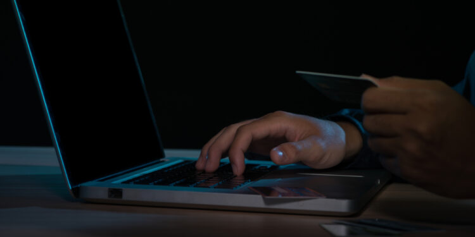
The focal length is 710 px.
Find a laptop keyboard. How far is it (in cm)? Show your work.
Pixel: (202, 177)
Edges: (122, 182), (277, 167)
Span in pixels = √((277 - 122)² + (182 - 167)²) = 156 px
Actual span ≈ 14.5 cm
Distance from the camera = focal length · actual span / span in pixels = 710 · 14.5 / 156 = 66.0 cm
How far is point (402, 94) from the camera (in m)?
0.527
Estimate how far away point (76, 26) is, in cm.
71.0
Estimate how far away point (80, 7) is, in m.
0.728
